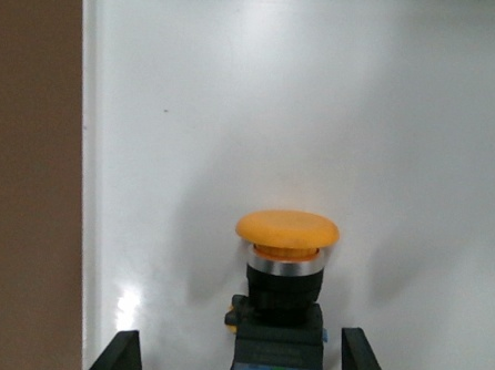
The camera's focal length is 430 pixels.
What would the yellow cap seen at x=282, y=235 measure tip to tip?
0.041 m
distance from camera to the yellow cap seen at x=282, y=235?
0.168 m
